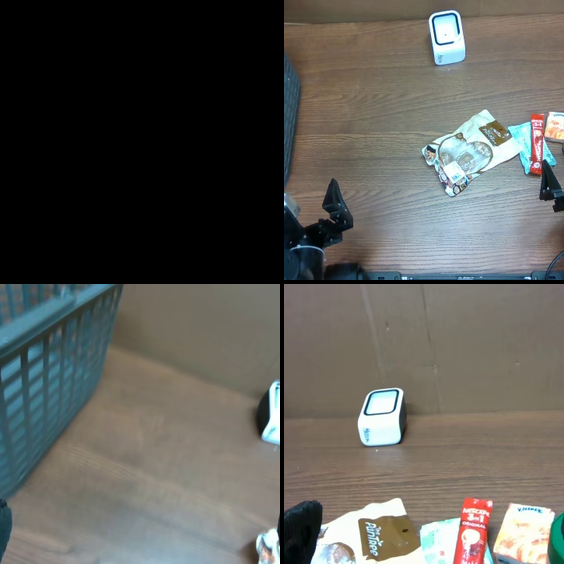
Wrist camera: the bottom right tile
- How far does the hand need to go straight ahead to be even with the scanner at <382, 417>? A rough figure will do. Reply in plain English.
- Close to 408 millimeters.
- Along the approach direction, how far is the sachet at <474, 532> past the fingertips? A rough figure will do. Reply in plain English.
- The sachet at <474, 532> is 120 millimeters ahead.
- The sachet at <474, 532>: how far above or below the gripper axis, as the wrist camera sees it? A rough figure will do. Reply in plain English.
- 142 millimeters down relative to the gripper axis.
